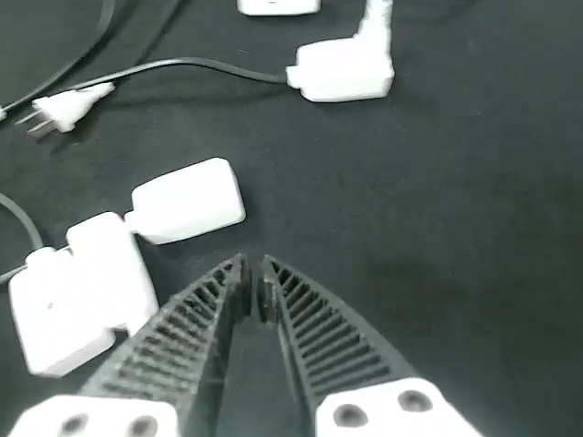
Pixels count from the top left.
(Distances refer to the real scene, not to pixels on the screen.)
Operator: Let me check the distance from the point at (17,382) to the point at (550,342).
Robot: I'd say 9.5 in.
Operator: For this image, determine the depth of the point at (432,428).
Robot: Depth: 2.9 in.
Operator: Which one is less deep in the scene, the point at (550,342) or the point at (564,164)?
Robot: It's the point at (550,342).
